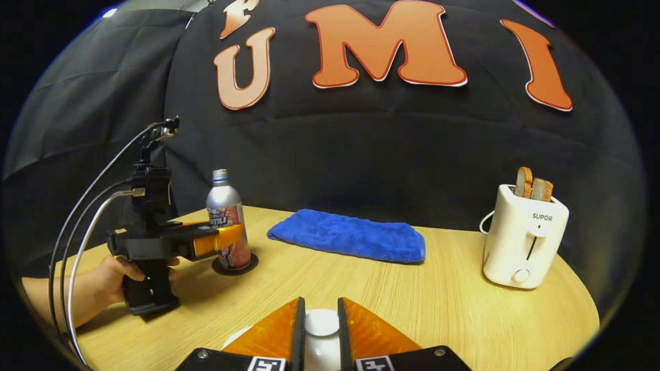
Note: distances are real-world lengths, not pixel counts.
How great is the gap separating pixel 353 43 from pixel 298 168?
411 mm

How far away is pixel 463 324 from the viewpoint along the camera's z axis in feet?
0.578

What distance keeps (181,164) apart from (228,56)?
0.558 m

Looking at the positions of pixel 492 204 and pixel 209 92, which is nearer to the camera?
pixel 492 204

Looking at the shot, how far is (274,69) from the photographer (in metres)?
0.532

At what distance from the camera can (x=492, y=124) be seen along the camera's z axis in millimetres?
343

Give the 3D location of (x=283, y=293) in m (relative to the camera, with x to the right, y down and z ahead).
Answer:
(-0.067, 0.179, 0.278)

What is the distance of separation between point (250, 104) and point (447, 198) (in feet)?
2.039

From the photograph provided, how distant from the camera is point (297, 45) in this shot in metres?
0.481

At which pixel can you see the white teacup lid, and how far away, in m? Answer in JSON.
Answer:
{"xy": [321, 323], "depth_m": 0.105}

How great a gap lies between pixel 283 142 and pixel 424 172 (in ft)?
1.250

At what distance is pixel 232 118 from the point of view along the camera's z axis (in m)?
0.645

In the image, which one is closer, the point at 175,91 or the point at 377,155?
the point at 377,155

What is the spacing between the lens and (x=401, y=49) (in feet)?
1.240

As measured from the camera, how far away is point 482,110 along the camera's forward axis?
0.344 m

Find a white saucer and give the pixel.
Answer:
(235,338)

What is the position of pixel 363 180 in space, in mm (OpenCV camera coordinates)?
(81, -15, 526)

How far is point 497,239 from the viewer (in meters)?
0.252

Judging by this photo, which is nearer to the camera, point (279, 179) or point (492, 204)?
point (492, 204)
